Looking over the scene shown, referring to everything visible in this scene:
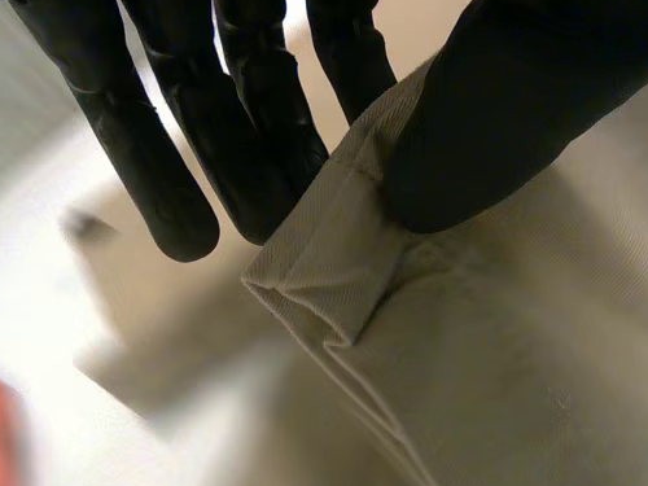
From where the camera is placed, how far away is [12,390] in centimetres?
30.3

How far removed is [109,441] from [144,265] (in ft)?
0.421

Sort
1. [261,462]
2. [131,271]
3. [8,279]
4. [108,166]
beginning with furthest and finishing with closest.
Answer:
[108,166], [8,279], [131,271], [261,462]

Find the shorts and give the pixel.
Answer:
[349, 268]

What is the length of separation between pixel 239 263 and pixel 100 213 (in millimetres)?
208

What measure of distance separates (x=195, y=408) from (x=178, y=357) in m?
0.038

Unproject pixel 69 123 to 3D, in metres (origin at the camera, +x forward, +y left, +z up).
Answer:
(0.689, 0.347, 0.163)

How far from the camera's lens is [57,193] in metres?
0.539

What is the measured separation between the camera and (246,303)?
10.55 inches

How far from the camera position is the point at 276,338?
24.3cm

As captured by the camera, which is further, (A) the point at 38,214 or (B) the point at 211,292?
(A) the point at 38,214

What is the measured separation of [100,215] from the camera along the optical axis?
434mm

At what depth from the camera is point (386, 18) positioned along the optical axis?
413 mm

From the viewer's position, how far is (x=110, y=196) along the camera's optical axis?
0.453 meters

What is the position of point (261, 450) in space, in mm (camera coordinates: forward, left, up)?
(205, 25, -84)

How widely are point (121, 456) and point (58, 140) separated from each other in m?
0.577

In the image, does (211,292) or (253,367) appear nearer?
(253,367)

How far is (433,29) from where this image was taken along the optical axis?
1.179 feet
